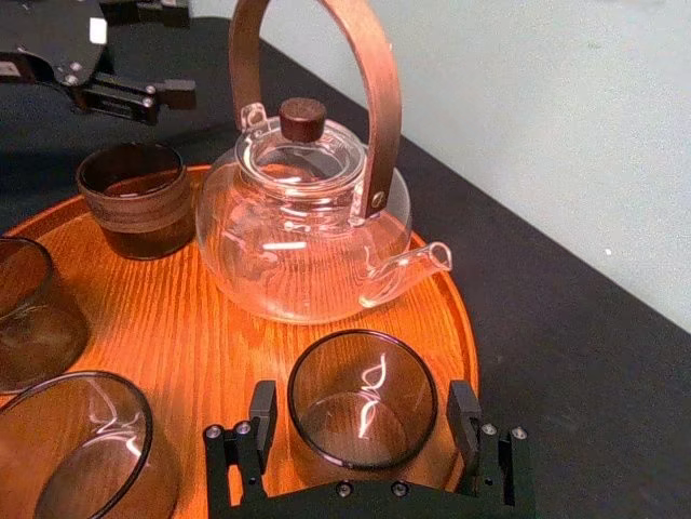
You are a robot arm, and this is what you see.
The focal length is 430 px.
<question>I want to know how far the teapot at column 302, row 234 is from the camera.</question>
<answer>approximately 23.8 cm</answer>
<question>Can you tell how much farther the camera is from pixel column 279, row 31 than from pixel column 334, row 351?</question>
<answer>approximately 42.9 cm</answer>
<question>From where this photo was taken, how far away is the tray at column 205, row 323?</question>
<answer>approximately 27.8 cm</answer>
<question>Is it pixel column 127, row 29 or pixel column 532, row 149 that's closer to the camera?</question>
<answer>pixel column 532, row 149</answer>
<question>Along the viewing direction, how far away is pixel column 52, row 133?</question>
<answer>approximately 43.0 cm</answer>
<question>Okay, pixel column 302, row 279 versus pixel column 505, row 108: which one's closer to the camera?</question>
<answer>pixel column 302, row 279</answer>
